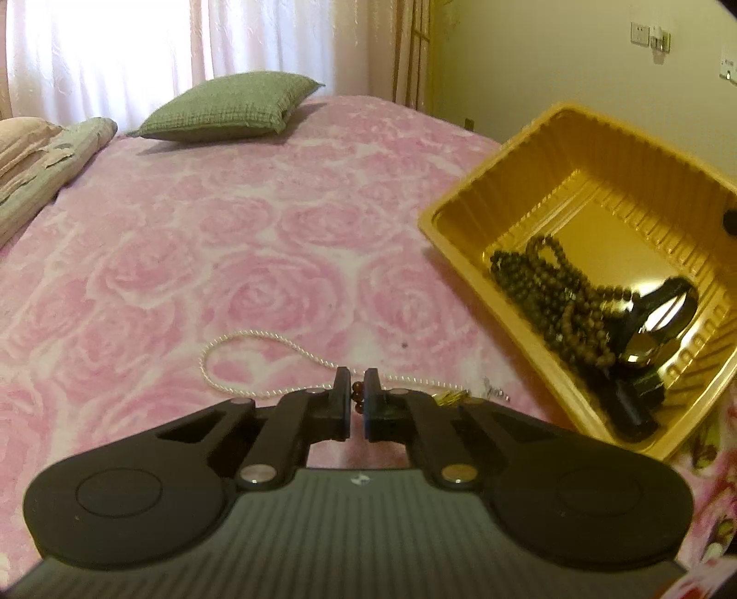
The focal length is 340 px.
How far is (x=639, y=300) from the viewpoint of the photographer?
0.161m

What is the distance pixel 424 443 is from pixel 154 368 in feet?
0.677

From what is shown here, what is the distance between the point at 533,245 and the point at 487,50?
70.62 inches

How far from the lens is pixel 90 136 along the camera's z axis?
721mm

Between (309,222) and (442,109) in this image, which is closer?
(309,222)

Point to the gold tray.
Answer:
(465, 196)

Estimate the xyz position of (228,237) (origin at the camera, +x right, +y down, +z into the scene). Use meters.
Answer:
(-0.141, -0.057, 0.347)

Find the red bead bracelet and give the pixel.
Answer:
(355, 395)

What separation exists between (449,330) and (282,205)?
27.2 cm

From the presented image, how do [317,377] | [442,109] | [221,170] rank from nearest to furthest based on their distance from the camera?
[317,377] < [221,170] < [442,109]

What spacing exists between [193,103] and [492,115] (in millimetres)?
1541

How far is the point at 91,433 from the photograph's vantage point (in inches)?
6.08

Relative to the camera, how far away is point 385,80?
5.505ft

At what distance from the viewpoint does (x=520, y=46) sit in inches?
47.98

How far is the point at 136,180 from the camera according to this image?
1.790 feet

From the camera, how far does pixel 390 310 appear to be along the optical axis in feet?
0.834

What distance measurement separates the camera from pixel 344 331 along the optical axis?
0.780 feet

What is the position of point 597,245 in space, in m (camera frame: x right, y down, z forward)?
(0.204, -0.039, 0.244)

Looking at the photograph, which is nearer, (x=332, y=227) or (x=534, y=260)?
(x=534, y=260)
